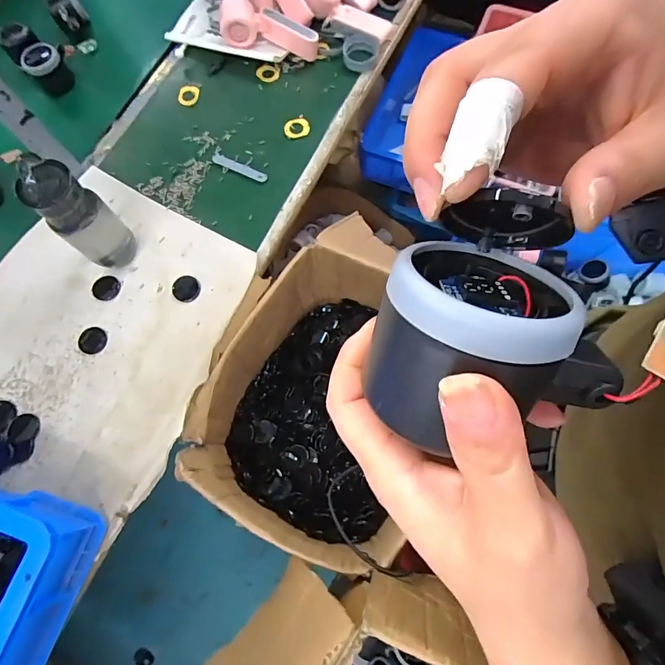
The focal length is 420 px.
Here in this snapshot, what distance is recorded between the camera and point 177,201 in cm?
63.9

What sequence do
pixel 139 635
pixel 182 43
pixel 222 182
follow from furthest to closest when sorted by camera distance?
pixel 139 635
pixel 182 43
pixel 222 182

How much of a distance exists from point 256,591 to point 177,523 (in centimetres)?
27.6

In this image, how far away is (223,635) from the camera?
3.631 feet

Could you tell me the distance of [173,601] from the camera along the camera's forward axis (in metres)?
1.103

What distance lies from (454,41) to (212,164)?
34.77 inches

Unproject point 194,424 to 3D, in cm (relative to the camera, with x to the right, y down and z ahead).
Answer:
(-18.7, 12.4, 56.7)

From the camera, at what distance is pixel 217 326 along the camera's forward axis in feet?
1.872

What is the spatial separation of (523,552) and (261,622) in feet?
1.672

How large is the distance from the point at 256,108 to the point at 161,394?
1.554 feet

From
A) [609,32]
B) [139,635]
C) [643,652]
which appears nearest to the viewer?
[609,32]

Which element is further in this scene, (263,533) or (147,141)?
(147,141)

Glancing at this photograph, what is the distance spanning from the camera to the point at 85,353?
1.858 ft

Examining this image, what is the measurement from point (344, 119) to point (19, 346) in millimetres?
593

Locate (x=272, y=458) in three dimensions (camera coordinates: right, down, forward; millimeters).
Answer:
(-99, 208, 690)

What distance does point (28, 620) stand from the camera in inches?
17.27

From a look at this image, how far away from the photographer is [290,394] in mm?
776

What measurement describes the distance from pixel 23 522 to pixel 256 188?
0.502 meters

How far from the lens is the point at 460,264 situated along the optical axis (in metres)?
0.146

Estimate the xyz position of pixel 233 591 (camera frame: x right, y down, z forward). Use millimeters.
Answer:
(-260, 680, 1099)

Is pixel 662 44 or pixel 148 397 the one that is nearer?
pixel 662 44

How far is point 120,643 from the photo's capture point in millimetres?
1092

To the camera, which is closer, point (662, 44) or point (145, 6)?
point (662, 44)
